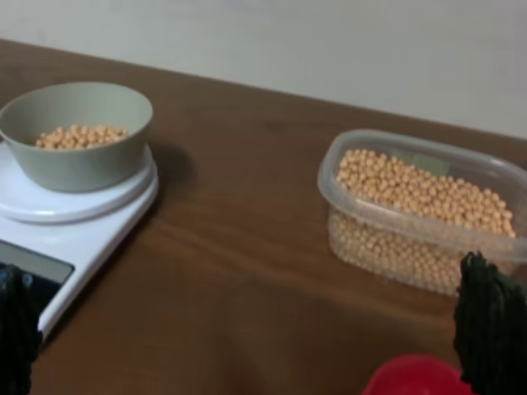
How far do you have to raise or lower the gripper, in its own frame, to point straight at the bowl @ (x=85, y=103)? Down: 46 millimetres.
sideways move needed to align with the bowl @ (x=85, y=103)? Left: 142 millimetres.
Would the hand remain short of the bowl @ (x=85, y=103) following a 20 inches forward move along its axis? No.
